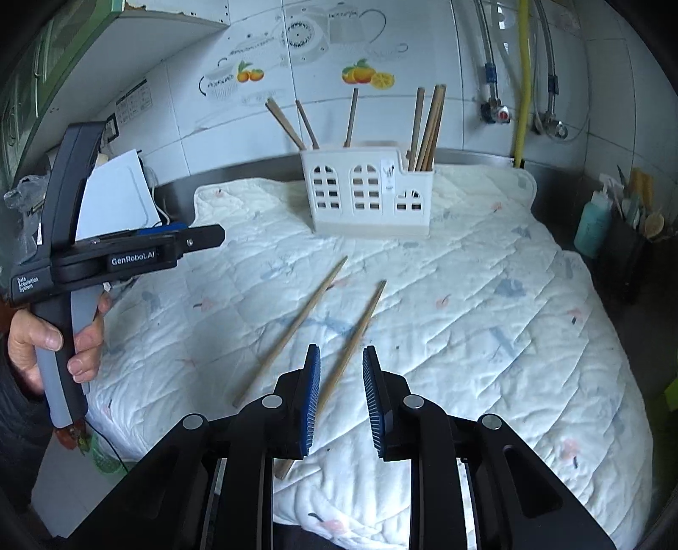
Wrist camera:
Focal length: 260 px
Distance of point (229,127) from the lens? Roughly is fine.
about 48 centimetres
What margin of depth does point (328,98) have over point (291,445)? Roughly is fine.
about 35 centimetres
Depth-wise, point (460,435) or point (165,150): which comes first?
point (460,435)
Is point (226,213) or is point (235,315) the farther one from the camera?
point (226,213)
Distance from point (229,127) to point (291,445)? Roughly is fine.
about 63 centimetres
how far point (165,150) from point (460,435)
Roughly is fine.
about 80 centimetres
